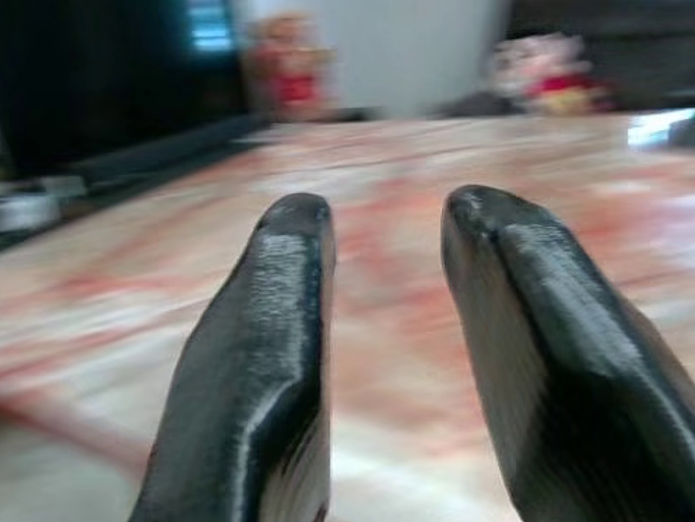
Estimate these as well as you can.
Depth of pixel [618, 143] minus depth of pixel [308, 283] in mm? Digits only.

787

How far away does pixel [350, 151] sit from the point where this was shot in mm? Digits only.

977

Give me the depth of pixel [670, 361]. In mm, please. Digits only.

63

I want the one farther from the camera, pixel [27, 255] or pixel [690, 311].

pixel [27, 255]

How far away does pixel [255, 266] sit from the point where this was shot in mm? Digits only.

67

